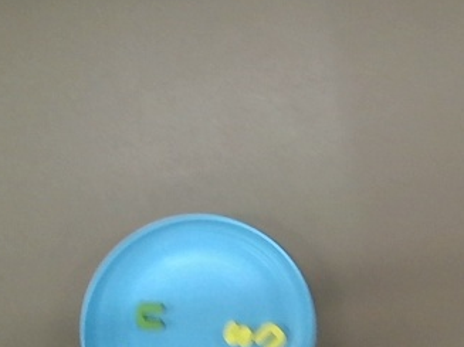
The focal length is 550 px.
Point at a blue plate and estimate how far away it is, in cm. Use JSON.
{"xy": [197, 326], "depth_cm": 48.6}
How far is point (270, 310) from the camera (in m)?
0.491
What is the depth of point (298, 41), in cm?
50.1
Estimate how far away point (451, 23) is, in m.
0.516
